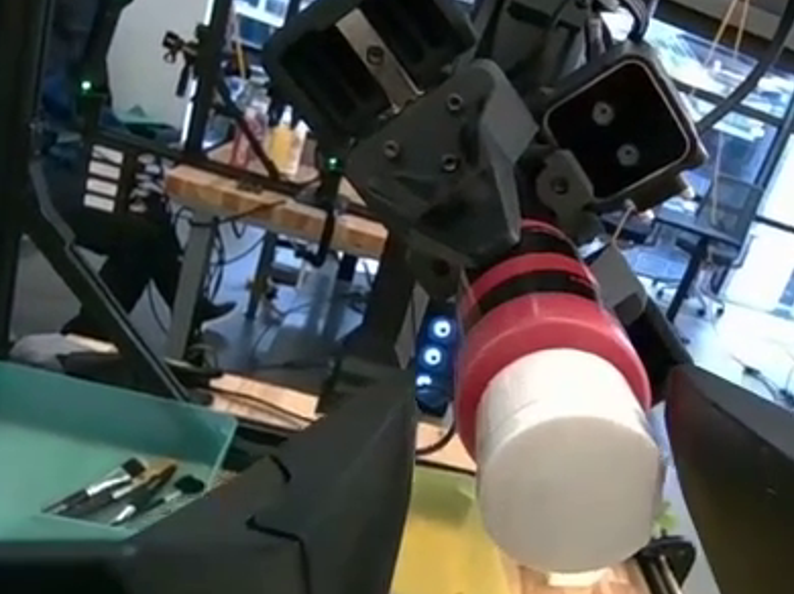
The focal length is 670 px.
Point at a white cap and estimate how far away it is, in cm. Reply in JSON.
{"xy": [571, 460], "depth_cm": 8.7}
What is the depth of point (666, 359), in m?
0.249
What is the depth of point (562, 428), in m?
0.087
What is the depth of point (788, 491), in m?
0.077
